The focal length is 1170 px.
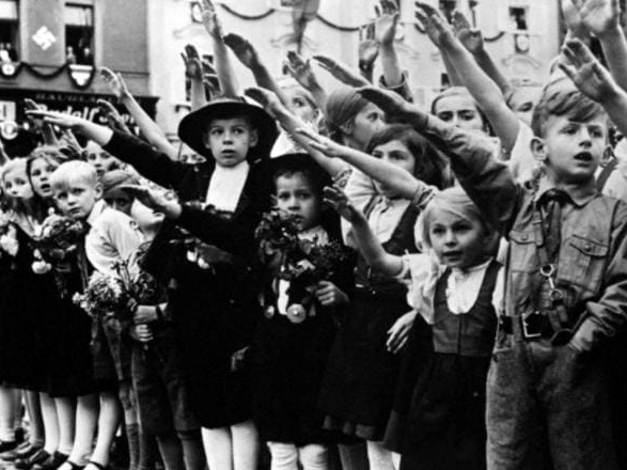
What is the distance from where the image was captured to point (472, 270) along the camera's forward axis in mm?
4555

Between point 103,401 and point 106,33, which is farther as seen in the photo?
point 106,33

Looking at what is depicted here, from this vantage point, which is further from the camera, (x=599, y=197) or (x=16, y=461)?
(x=16, y=461)

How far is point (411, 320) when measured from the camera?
15.9ft

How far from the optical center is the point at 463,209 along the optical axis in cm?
450

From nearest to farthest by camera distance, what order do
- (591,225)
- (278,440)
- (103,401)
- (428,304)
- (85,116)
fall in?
(591,225)
(428,304)
(278,440)
(103,401)
(85,116)

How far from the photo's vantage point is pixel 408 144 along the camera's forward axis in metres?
5.21

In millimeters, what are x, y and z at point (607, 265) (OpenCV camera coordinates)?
(951, 99, 3808)

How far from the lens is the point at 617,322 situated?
147 inches

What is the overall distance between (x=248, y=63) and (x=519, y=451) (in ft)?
10.2

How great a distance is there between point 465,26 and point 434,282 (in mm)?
1721

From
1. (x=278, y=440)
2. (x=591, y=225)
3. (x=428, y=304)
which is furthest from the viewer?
(x=278, y=440)

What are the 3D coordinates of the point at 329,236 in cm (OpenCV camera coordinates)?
(8, 1, 561)

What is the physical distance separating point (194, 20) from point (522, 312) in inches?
1076

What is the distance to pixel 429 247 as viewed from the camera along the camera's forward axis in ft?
15.4

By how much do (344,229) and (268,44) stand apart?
24.8 metres

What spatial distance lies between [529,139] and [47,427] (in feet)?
15.9

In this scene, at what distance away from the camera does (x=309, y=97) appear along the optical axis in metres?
7.12

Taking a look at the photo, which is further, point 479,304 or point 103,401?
point 103,401

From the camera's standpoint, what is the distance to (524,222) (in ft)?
13.2

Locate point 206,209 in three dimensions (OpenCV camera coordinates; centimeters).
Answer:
(-53, -12, 579)

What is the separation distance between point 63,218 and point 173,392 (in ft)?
5.05

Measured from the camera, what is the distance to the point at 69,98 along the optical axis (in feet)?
93.1
